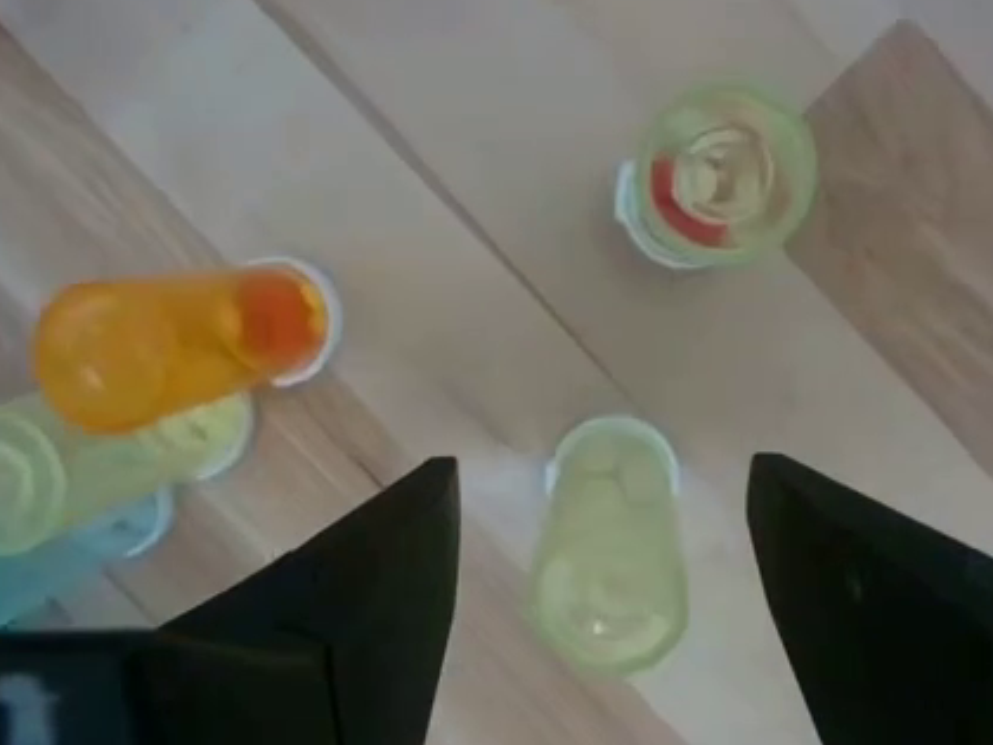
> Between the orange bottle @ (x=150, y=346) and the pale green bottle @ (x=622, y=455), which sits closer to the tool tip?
the pale green bottle
